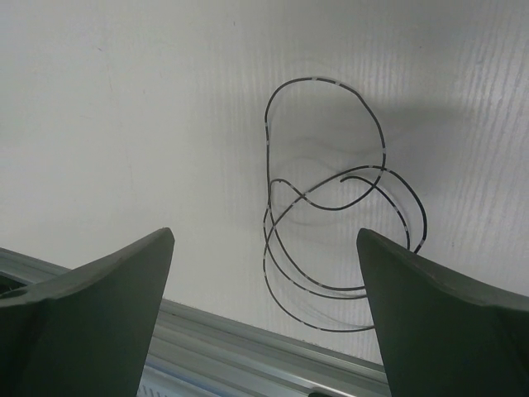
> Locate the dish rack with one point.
dish rack not found
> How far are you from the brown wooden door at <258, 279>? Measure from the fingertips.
no brown wooden door in view
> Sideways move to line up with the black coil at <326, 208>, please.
right by 0.042 meters
